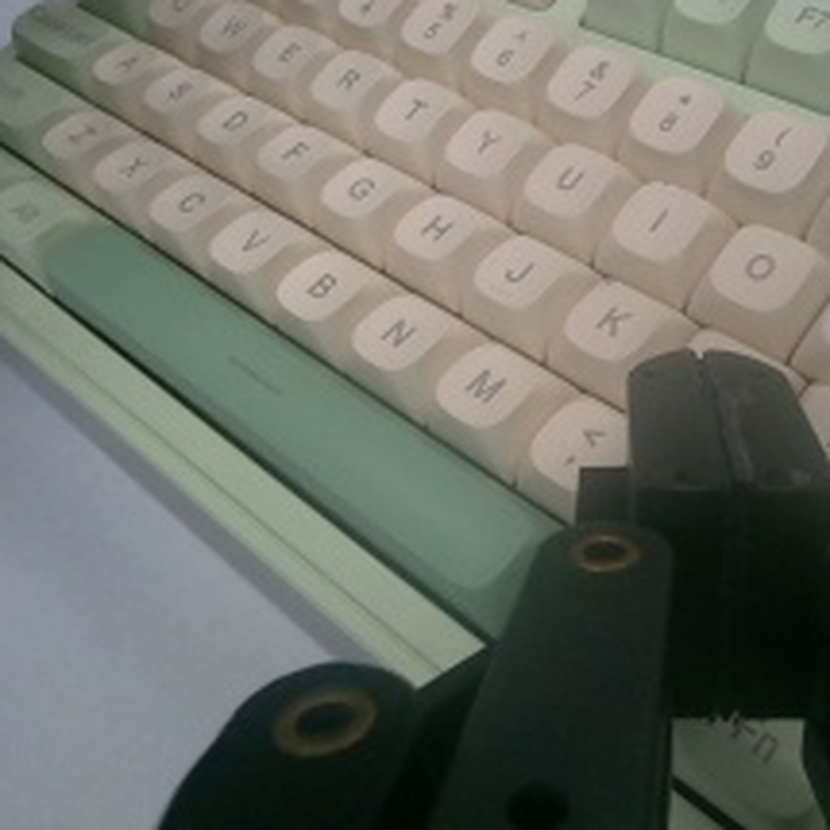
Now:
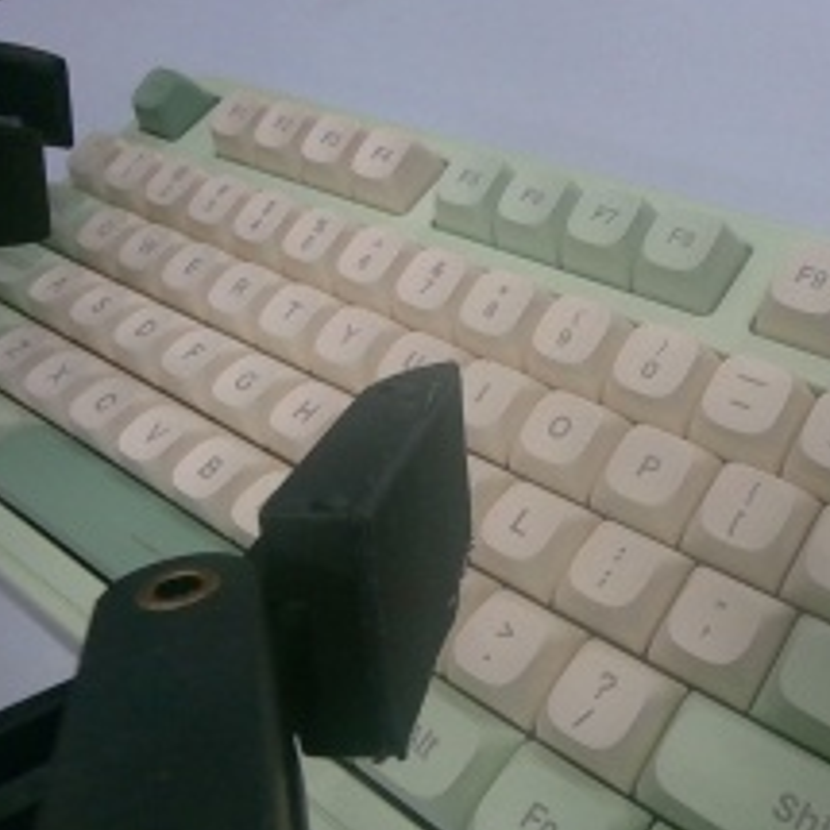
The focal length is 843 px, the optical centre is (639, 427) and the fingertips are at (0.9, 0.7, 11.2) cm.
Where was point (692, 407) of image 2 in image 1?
out of view
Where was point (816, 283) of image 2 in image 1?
out of view
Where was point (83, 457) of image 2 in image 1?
[160, 264]
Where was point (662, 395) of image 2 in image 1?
out of view
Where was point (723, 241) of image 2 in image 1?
out of view
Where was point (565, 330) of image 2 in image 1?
[766, 152]
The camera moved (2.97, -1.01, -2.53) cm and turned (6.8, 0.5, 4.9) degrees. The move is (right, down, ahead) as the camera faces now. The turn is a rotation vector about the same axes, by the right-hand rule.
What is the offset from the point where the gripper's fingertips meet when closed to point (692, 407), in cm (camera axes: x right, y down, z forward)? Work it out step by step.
In image 1: out of view, so can't triangulate
Depth ≈ 15.1 cm
Right of the camera = (x - centre x) * depth / focal length = (692 - 639) * 15.1 / 843 = 0.9 cm
Down from the camera = (y - centre y) * depth / focal length = (407 - 427) * 15.1 / 843 = -0.4 cm
Offset = (right, down, depth) - fingertips = (0.9, -0.4, 15.1) - (0.9, 0.7, 11.2) = (0.0, -1.1, 3.9) cm
Is that point where the fingertips would close? no
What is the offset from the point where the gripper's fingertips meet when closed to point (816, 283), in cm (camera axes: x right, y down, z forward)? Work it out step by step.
In image 1: out of view, so can't triangulate
Depth ≈ 15.4 cm
Right of the camera = (x - centre x) * depth / focal length = (816 - 639) * 15.4 / 843 = 3.2 cm
Down from the camera = (y - centre y) * depth / focal length = (283 - 427) * 15.4 / 843 = -2.6 cm
Offset = (right, down, depth) - fingertips = (3.2, -2.6, 15.4) - (0.9, 0.7, 11.2) = (2.3, -3.3, 4.2) cm
Is that point where the fingertips would close? no
